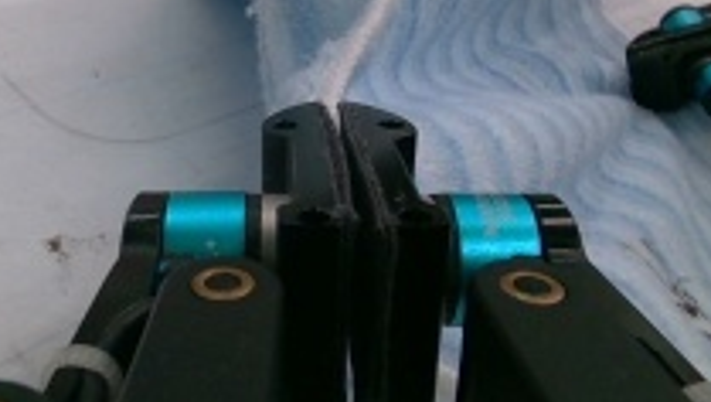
Question: Looking at this photo, what's the depth of pixel (668, 362)? Reply in plain English.
Answer: The camera is separated from pixel (668, 362) by 2.7 inches.

Question: I want to know how far pixel (382, 69) is from the camera. Reply in plain English.
Answer: From the look of it, pixel (382, 69) is 8.4 inches from the camera.

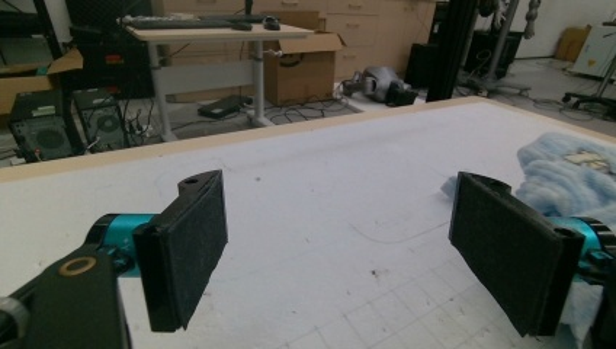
Question: Looking at this photo, what's the depth of pixel (406, 92)? Reply in plain English.
Answer: The camera is separated from pixel (406, 92) by 91.9 inches.

Question: I want to know how far pixel (503, 247) is from the camera. Reply in plain English.
Answer: From the look of it, pixel (503, 247) is 3.0 inches from the camera.

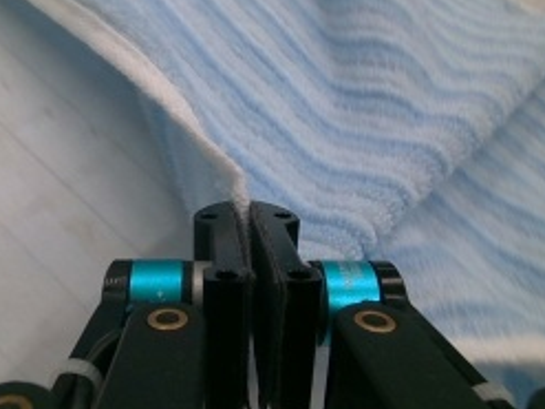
Question: Looking at this photo, what's the depth of pixel (12, 215)? Reply in plain English.
Answer: The camera is separated from pixel (12, 215) by 4.3 inches.

Question: I want to know how far pixel (212, 67) is from the camera. Reply in plain English.
Answer: From the look of it, pixel (212, 67) is 6.0 inches from the camera.

